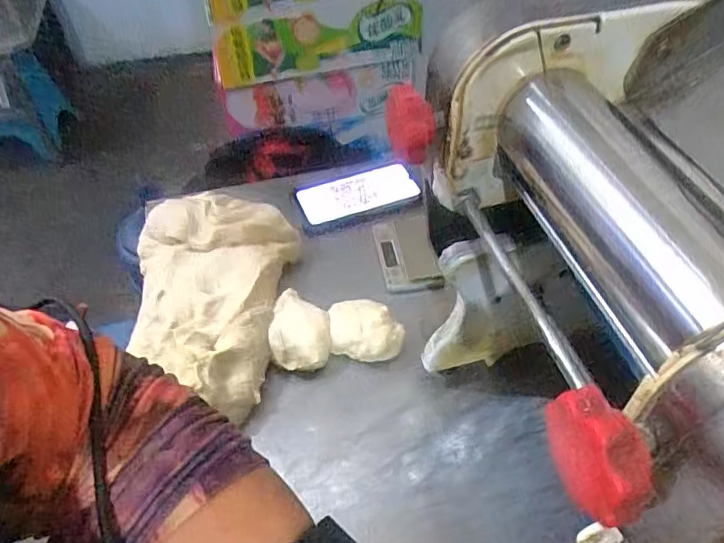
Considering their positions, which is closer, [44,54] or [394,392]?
[394,392]

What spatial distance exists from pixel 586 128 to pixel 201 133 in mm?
935

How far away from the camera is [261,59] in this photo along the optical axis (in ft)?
3.322

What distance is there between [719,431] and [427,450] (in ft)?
1.218

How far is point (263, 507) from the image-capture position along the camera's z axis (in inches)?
10.81

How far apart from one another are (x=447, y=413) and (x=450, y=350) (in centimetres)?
6.7

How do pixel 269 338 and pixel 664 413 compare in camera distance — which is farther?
pixel 269 338

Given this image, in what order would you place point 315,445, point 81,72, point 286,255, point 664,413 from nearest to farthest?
1. point 664,413
2. point 315,445
3. point 286,255
4. point 81,72

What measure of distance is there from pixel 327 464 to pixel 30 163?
6.078 feet

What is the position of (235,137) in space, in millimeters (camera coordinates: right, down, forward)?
(-244, -257, 1087)

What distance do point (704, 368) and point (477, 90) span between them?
0.650 ft

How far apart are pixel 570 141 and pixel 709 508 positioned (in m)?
0.243

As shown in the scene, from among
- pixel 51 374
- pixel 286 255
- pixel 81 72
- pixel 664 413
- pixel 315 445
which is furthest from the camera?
pixel 81 72

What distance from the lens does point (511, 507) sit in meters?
0.489

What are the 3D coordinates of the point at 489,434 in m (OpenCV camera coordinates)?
(0.121, 0.154, 0.534)

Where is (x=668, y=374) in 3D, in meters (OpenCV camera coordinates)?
(0.105, 0.035, 0.194)

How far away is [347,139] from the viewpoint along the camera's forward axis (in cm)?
110.2

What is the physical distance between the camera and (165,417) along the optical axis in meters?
0.282

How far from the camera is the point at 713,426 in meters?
0.180

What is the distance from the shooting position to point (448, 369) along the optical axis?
56.9 cm

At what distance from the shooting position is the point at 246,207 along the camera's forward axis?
0.664 metres

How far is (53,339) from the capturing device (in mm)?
270
